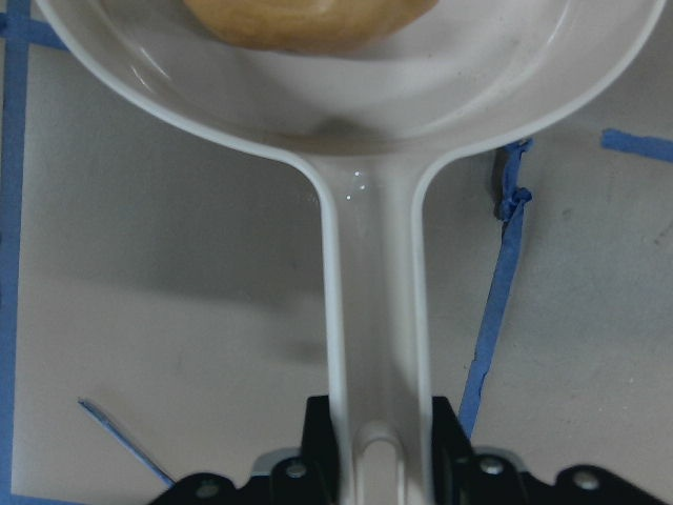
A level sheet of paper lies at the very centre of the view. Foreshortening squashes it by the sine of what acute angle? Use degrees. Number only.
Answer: 78
